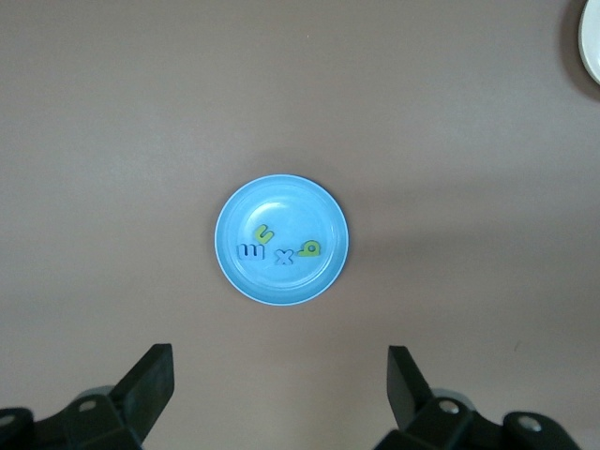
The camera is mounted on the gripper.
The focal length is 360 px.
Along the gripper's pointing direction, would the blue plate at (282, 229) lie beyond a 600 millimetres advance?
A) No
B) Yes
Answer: A
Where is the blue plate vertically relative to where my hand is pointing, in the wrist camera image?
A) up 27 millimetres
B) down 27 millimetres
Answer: A
